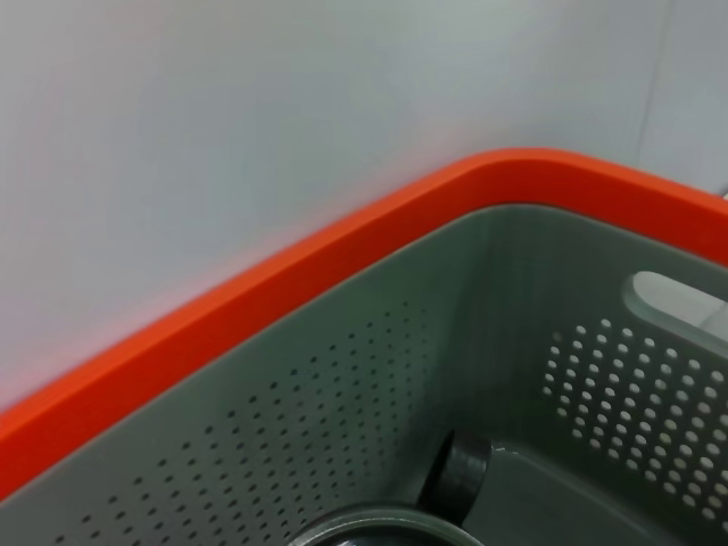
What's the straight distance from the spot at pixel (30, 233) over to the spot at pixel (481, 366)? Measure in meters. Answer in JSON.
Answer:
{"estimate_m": 0.24}
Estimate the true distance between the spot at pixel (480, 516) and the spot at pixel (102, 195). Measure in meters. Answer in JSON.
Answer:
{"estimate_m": 0.27}
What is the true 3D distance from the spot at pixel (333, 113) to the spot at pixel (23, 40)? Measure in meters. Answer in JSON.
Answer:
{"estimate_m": 0.11}
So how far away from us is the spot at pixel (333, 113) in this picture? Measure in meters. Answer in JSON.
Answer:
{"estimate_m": 0.25}
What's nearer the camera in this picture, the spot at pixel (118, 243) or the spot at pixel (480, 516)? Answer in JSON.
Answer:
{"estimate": "spot at pixel (118, 243)"}
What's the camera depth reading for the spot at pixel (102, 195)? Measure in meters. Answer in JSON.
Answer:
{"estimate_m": 0.20}
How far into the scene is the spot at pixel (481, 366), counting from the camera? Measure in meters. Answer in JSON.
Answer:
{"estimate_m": 0.37}
